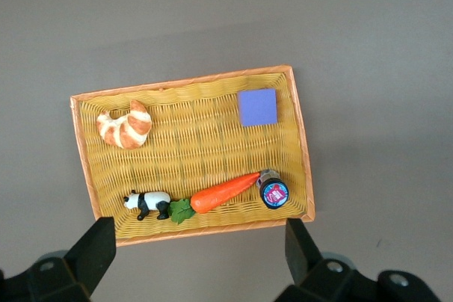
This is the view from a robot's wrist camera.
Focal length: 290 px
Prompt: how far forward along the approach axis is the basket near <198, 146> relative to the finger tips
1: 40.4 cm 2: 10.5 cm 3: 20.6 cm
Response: 1: 40.4 cm

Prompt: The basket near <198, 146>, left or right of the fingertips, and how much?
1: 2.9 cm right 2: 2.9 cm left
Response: 2: 2.9 cm left

